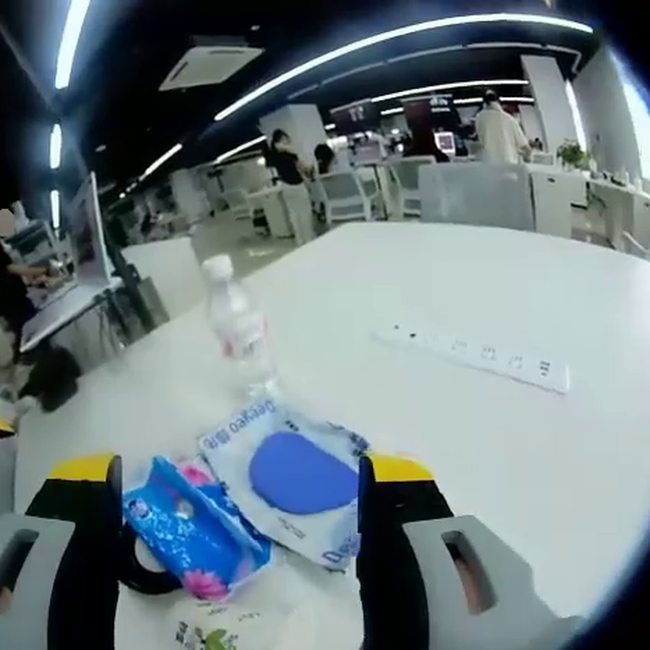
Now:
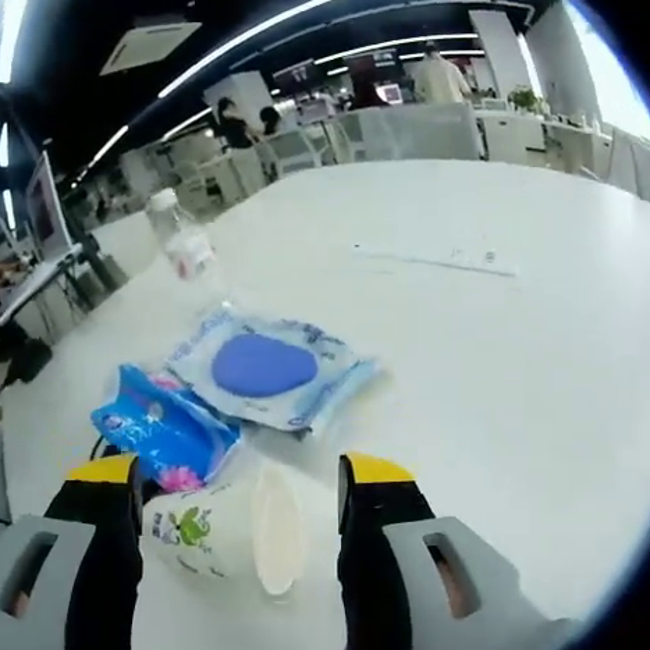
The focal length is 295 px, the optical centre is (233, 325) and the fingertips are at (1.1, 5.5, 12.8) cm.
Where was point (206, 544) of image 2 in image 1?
out of view
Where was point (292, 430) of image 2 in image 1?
[326, 566]
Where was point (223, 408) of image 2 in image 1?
[256, 523]
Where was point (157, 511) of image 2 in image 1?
[183, 620]
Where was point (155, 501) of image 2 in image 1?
[180, 609]
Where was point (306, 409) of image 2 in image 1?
[344, 545]
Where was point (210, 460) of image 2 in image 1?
[237, 567]
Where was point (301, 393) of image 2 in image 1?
[339, 519]
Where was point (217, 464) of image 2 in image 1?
[244, 575]
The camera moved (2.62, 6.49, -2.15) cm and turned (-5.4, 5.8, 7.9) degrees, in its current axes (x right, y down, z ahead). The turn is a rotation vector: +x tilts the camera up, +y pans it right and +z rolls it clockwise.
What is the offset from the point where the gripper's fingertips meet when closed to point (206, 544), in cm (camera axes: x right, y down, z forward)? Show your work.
Match in image 1: out of view, so can't triangulate
Estimated depth: about 11.5 cm
Right of the camera: about -1.3 cm
Down from the camera: about 10.8 cm
Offset = (right, down, depth) - fingertips = (-1.3, 10.8, 11.5) - (1.1, 5.5, 12.8) = (-2.4, 5.3, -1.3) cm
Is that point where the fingertips would close? no
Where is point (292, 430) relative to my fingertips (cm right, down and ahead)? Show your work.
Match in image 1: (326, 566)
Lens distortion: too large to triangulate
Estimated depth: about 17.1 cm
Right of the camera: about 3.7 cm
Down from the camera: about 6.5 cm
Offset = (right, down, depth) - fingertips = (3.7, 6.5, 17.1) - (1.1, 5.5, 12.8) = (2.6, 1.0, 4.3) cm
Is that point where the fingertips would close? no
